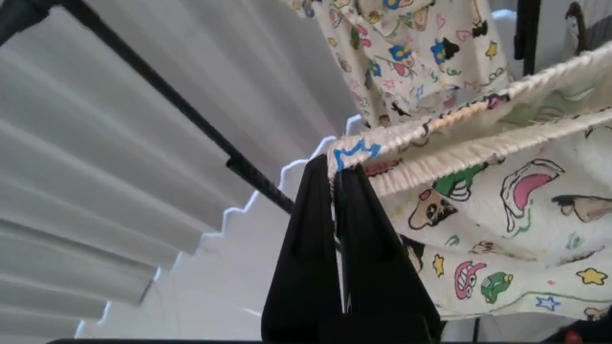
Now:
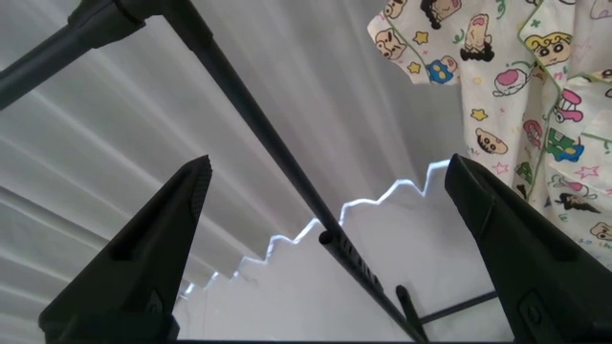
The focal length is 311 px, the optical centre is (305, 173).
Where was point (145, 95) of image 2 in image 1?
[73, 94]
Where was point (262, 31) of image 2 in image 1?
[167, 22]
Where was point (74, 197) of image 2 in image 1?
[23, 202]
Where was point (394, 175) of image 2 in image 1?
[320, 134]
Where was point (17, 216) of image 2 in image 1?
out of view
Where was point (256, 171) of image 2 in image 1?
[194, 150]
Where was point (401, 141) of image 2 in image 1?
[315, 102]
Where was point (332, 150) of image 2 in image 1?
[257, 120]
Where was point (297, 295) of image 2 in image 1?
[254, 252]
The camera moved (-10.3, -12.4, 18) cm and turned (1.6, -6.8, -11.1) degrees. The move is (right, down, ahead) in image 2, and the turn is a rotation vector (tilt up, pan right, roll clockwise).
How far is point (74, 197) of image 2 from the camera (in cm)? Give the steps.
Same point in image 1: (23, 202)
Lens distortion: small
Corrected for the turn = (23, 202) rotated by (-1.6, 6.8, 11.1) degrees = (83, 161)
Shift in y = 161 - 197 = -36 px
Pixels from centre = 161 - 173 = -12 px
Depth = (focal length * move down - pixels from centre * move ahead) / shift = (311 * (-12.4) - (-12) * 18) / (-36) = (-3856.4 - (-216)) / (-36) = -3640.4 / (-36) = 101.1 cm
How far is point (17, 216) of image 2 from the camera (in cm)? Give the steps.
Same point in image 1: out of view, so can't triangulate
Depth by eye: about 103.5 cm
